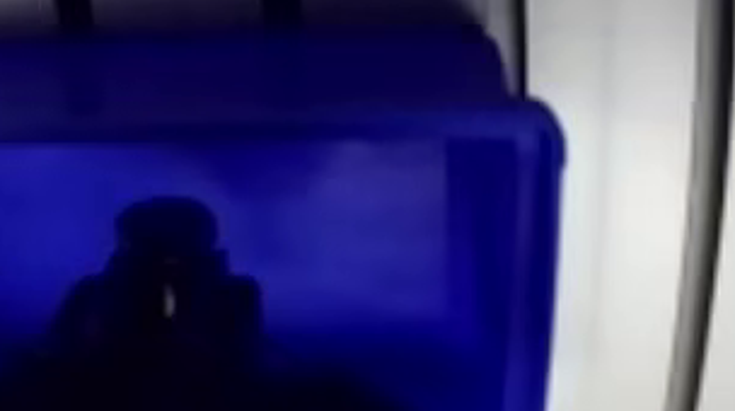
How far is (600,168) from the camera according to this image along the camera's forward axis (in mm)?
215

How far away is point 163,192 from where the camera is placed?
22.2cm

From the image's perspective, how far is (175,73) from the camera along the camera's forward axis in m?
0.170

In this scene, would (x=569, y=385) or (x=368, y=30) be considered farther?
(x=569, y=385)

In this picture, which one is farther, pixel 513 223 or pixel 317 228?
pixel 317 228

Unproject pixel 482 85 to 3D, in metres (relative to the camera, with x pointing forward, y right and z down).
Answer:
(0.156, 0.020, -0.020)

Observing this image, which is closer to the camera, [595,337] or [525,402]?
[525,402]

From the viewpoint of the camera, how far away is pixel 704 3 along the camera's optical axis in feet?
0.676

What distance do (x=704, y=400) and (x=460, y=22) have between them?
123mm

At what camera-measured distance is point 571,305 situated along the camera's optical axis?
22.8 cm

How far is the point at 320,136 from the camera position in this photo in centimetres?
14.4

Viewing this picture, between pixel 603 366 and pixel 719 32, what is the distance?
9.0 cm

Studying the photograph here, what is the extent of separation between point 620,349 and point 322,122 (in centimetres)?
12.5

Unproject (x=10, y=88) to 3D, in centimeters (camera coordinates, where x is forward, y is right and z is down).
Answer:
(16.7, -6.8, -2.2)

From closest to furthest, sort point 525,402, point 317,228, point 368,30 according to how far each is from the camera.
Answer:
1. point 525,402
2. point 368,30
3. point 317,228

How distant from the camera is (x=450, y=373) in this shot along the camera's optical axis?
9.25 inches

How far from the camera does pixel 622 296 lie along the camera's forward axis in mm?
227

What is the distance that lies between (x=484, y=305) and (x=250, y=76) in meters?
0.066

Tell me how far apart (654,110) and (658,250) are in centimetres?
3.6

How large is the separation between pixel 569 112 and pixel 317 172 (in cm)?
6.1

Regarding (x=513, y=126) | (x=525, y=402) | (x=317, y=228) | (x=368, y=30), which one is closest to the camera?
(x=513, y=126)

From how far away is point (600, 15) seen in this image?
201 millimetres

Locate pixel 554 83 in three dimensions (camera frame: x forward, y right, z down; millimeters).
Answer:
(208, 43, -28)
